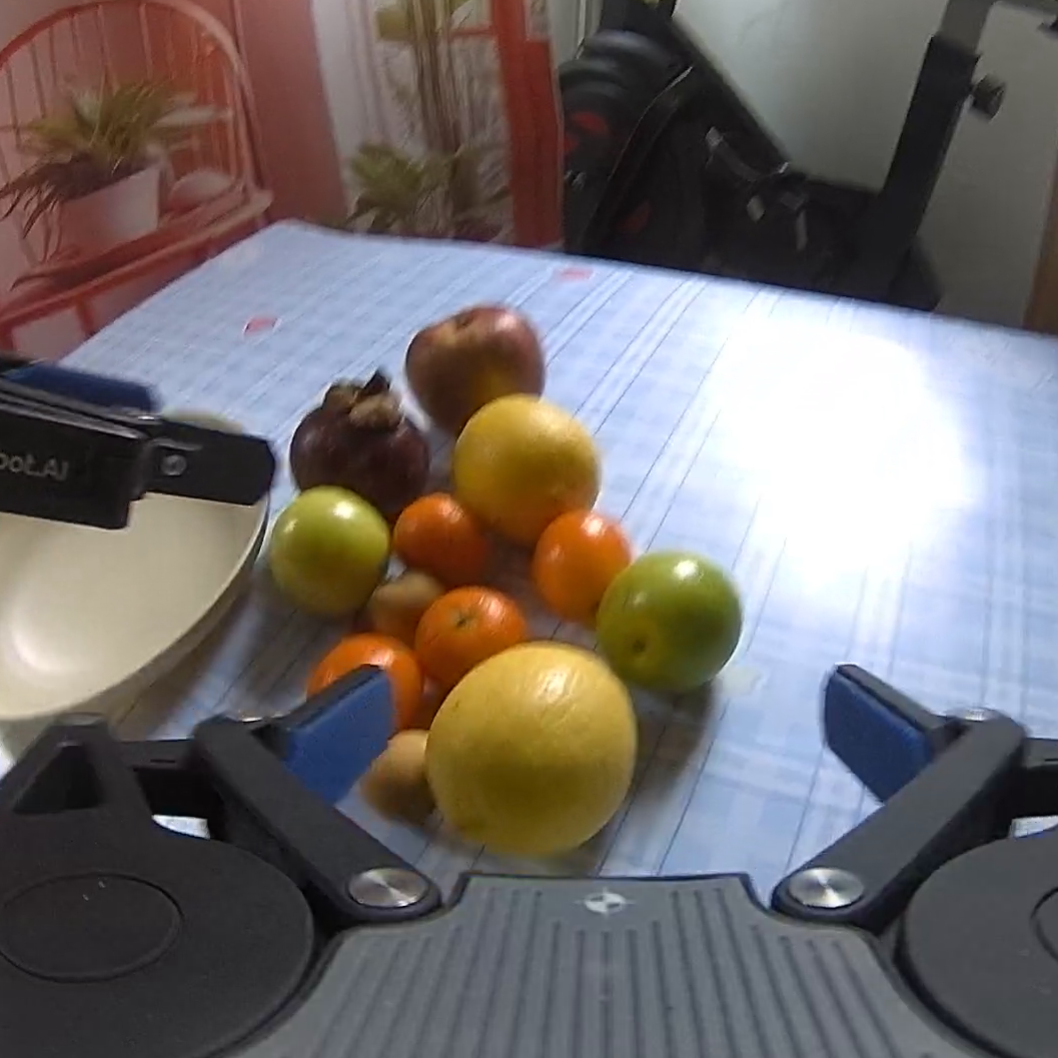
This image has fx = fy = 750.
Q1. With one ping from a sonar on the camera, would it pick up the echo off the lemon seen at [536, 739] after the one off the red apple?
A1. no

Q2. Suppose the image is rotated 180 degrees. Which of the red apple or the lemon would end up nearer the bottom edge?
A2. the red apple

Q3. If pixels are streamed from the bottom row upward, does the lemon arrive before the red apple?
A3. yes

